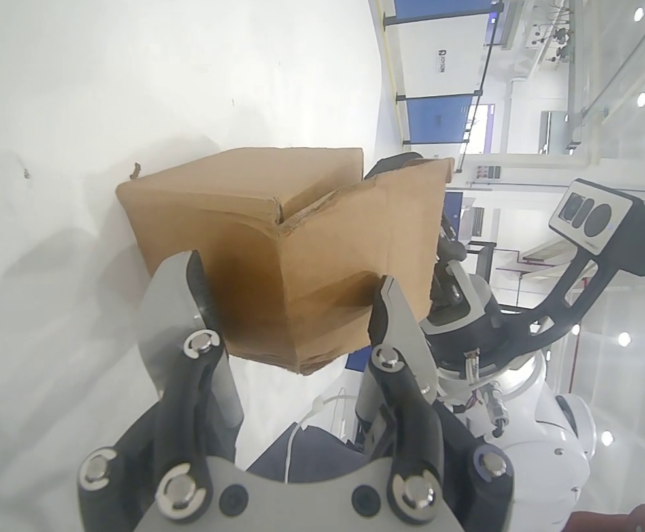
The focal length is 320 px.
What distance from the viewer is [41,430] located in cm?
10.0

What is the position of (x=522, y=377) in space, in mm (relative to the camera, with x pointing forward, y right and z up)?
(212, 137, -76)

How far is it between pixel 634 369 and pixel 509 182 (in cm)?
395.9

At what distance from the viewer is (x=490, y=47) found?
11.536 ft

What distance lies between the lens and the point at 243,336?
12.2cm

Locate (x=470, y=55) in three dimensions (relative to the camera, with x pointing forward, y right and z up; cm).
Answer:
(363.3, 167.6, 238.1)

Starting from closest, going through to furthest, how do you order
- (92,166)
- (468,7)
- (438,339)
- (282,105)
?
(92,166), (438,339), (282,105), (468,7)

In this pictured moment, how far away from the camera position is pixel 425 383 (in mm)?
92

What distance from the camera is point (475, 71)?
386.5 centimetres

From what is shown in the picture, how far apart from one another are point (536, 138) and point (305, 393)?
6.89 meters

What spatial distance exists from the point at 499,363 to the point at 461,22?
415.6 centimetres

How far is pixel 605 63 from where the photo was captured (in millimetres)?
4790

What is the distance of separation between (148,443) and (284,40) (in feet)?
0.95

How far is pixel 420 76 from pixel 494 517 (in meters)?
4.83

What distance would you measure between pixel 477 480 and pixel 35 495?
0.15 m

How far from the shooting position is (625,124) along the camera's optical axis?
4.88 meters

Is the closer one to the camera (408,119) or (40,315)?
(40,315)

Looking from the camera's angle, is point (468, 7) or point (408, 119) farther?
point (408, 119)

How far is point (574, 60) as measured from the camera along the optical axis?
4.97m

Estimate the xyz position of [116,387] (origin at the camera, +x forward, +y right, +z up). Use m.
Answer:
(0.130, -0.092, -0.054)

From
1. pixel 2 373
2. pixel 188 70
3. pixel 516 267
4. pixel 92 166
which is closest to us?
pixel 2 373

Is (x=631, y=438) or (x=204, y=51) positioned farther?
(x=631, y=438)

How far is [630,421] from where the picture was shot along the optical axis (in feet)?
16.14
